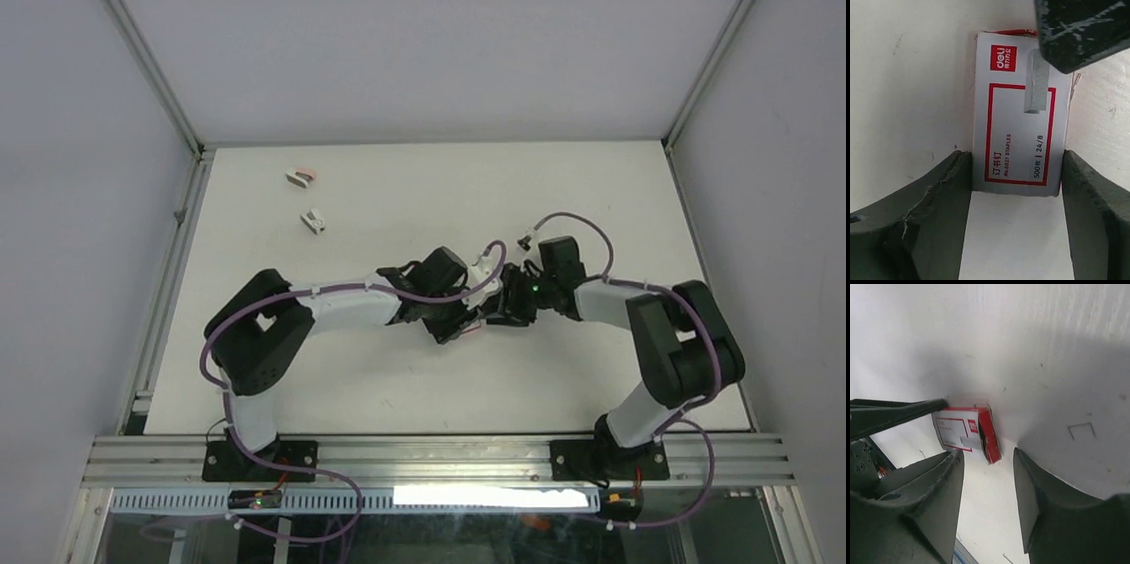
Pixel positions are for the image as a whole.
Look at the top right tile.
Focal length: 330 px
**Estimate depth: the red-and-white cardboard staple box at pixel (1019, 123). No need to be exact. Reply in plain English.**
About 13 cm from the camera.

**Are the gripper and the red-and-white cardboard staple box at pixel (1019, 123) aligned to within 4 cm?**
Yes.

